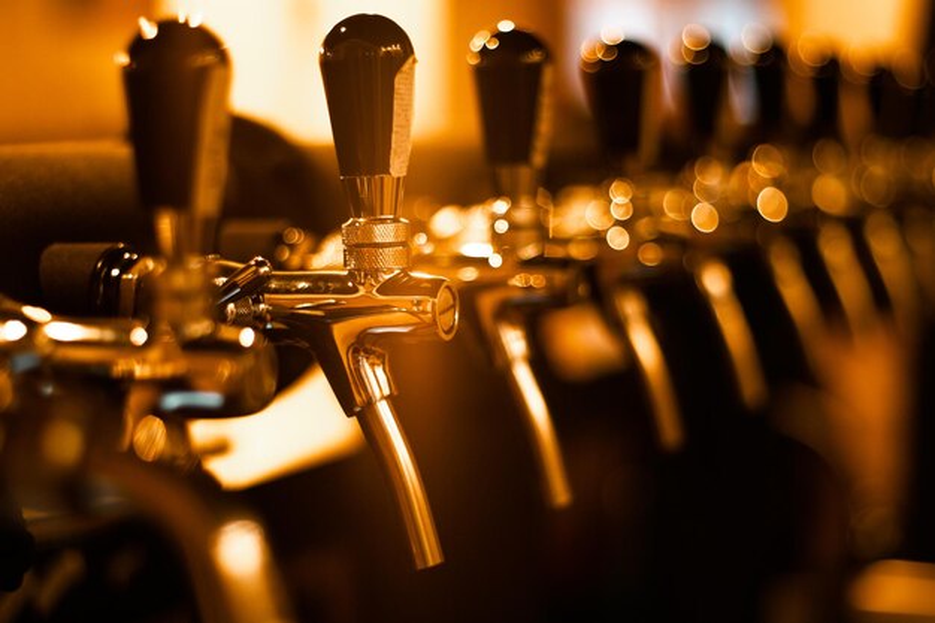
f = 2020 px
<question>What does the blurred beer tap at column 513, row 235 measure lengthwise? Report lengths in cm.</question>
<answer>About 25.2 centimeters.</answer>
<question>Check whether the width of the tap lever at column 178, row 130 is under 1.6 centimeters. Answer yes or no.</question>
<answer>No.</answer>
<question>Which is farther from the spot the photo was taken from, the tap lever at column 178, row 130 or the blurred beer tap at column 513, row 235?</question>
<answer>The blurred beer tap.</answer>
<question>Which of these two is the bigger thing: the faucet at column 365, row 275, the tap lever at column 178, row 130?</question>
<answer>The faucet.</answer>
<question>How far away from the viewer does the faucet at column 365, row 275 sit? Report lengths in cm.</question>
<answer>About 88.0 centimeters.</answer>
